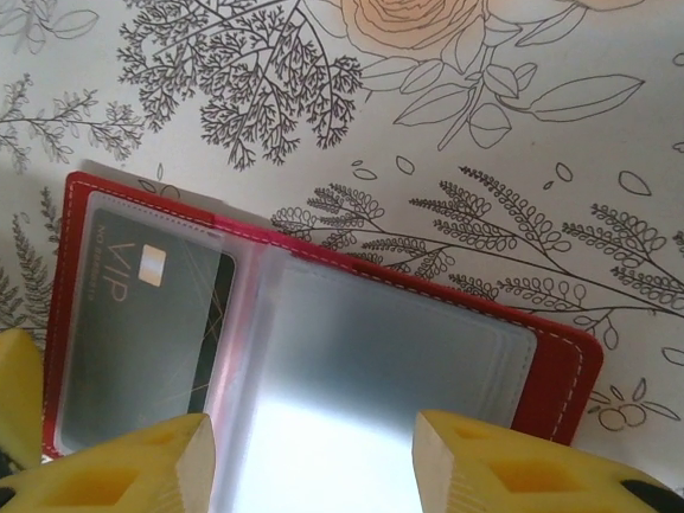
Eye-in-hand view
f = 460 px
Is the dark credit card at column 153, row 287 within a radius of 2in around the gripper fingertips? no
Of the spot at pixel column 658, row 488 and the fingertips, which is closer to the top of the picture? the fingertips
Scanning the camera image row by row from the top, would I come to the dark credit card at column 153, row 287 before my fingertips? yes
